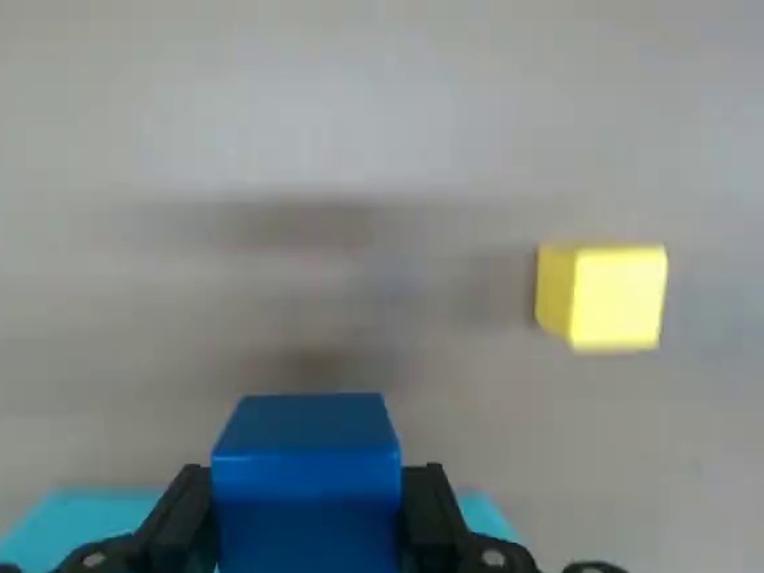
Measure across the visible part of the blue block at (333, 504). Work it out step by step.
Real size ≈ 4.3 cm
Opposite edges: (215, 509), (400, 502)
Size in the image = √((400 - 215)² + (509 - 502)²) = 185 px
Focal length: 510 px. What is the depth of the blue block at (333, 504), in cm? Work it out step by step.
Distance = focal length · real size / size in the image = 510 · 4.3 / 185 = 11.9 cm
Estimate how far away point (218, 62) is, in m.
0.27
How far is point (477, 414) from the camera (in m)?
0.33
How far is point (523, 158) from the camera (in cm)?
29.2
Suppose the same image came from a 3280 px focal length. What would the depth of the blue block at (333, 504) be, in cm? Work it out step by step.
Distance = focal length · real size / size in the image = 3280 · 4.3 / 185 = 76.2 cm
